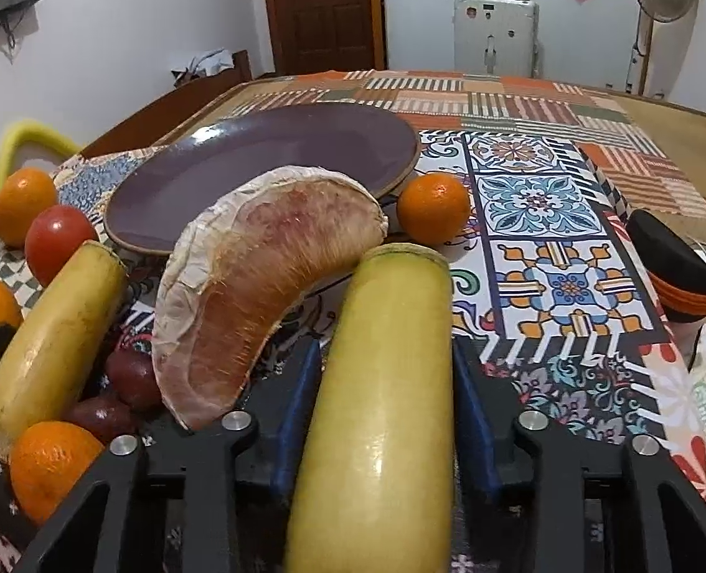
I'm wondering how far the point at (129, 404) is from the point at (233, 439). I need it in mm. 65
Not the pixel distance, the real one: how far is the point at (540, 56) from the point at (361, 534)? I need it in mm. 2183
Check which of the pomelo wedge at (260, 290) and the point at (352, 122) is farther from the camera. point at (352, 122)
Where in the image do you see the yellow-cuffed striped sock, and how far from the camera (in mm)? no yellow-cuffed striped sock in this image
